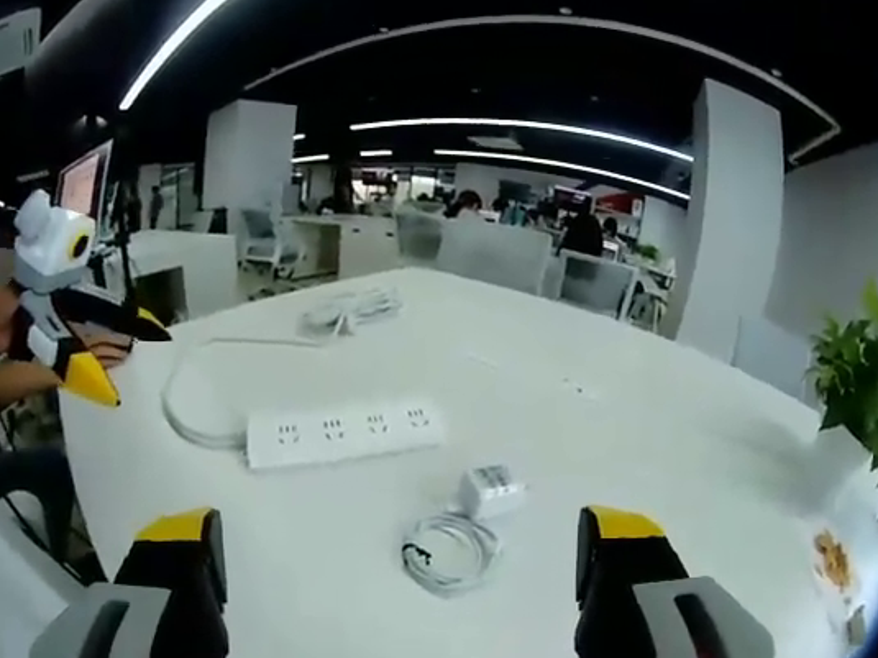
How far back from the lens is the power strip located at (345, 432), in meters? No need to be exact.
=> Around 0.33m
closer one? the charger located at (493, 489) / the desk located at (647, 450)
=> The charger
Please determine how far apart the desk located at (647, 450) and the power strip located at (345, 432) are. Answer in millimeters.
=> Around 378mm
